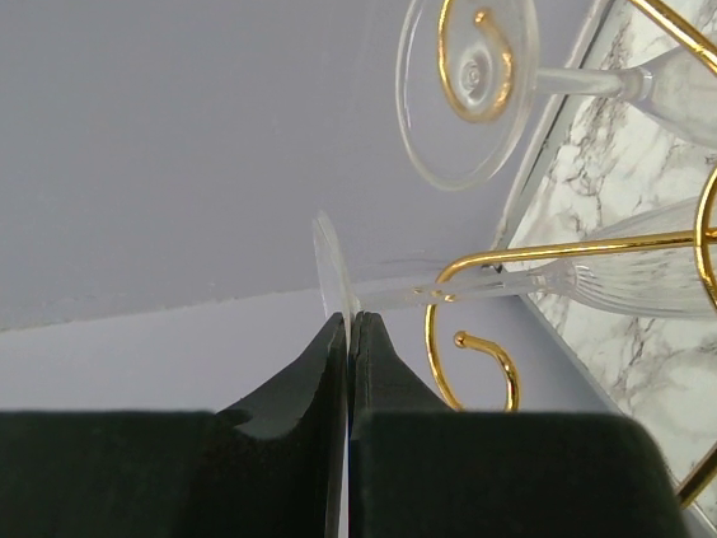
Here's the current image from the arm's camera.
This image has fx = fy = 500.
I want to know how far the surface at (623,483) is from the camera.
Approx. 3.0 cm.
I want to know how far the surface at (151,378) is from the camera.
Approx. 48.8 cm.
So how far away from us is the surface at (167,310) in this picture?
Approx. 55.6 cm.
Could you check which is nearer to the camera, the surface at (286,48) or the surface at (61,534)?
The surface at (61,534).
what is distance of the surface at (37,196) to the camera
Approx. 42.9 cm.
What distance is the surface at (214,317) from the camera at?
Approx. 56.2 cm.
